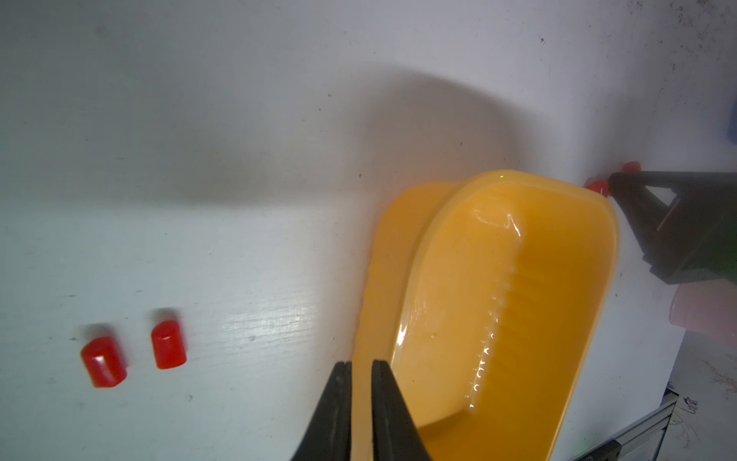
Next: the surface at [642, 110] or the surface at [518, 417], which is closer to the camera? Answer in JSON. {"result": "surface at [518, 417]"}
Next: the surface at [101, 67] or the surface at [292, 385], which is closer to the camera? Answer in JSON. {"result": "surface at [101, 67]"}
Next: the surface at [286, 85] or the surface at [597, 304], which is closer to the camera? Answer in JSON. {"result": "surface at [286, 85]"}
What distance is the surface at [290, 17] from the camera at, in millimetres? Answer in JSON. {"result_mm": 128}
Measure the surface at [286, 85] to the surface at [101, 67], straight line. In millimetres, please. Answer in JSON. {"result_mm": 74}
Between the surface at [642, 110] and the surface at [292, 385], what's the distance, in millimetres? Answer in JSON. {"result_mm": 398}
Estimate the distance that separates the surface at [518, 417] and the surface at [290, 17]. In millimetres, please. Answer in JSON. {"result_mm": 309}
